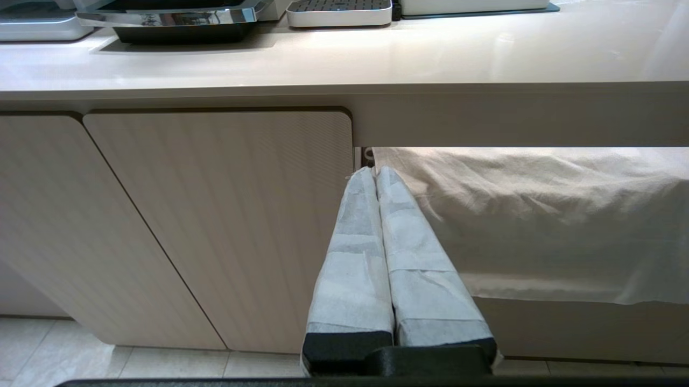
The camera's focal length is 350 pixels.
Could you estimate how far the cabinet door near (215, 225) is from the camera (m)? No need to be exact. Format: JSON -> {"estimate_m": 0.67}
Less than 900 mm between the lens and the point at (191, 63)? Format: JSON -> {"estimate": true}
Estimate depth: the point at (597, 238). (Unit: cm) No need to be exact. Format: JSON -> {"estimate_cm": 76}
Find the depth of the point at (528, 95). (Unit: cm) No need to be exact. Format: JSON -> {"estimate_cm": 46}
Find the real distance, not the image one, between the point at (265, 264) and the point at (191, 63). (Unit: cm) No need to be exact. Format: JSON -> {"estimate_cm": 41}
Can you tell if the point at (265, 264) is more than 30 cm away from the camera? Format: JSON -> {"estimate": true}
